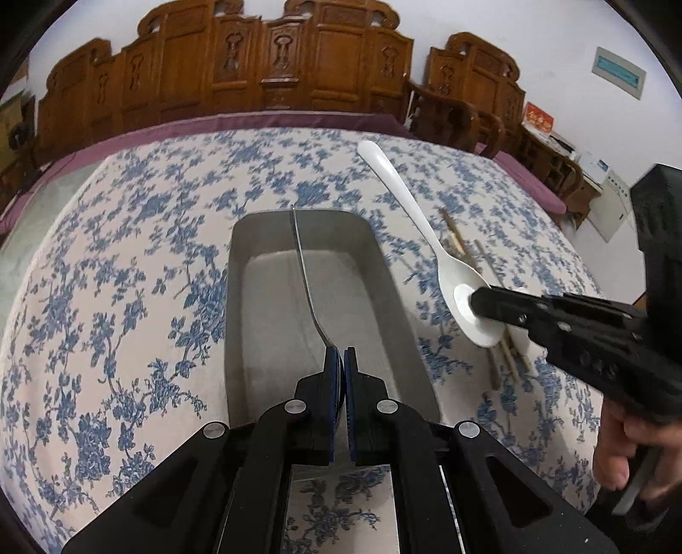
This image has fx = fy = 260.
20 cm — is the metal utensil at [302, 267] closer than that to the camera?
No.
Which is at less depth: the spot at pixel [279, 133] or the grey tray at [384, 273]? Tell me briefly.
The nearer one is the grey tray at [384, 273].
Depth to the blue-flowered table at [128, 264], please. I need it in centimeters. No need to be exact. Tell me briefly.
Its depth is about 22 cm.
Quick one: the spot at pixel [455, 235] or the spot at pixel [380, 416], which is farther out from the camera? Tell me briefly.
Farther: the spot at pixel [455, 235]
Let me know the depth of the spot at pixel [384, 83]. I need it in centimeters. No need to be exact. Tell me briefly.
I'd say 92 cm.
